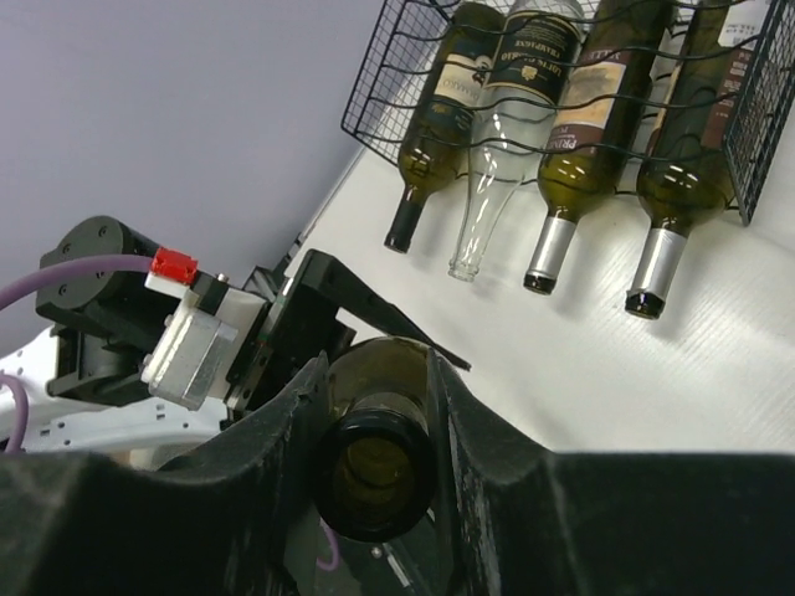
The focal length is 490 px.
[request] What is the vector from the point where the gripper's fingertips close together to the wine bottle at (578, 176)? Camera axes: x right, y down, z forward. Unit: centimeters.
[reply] (16.3, -12.9, 28.0)
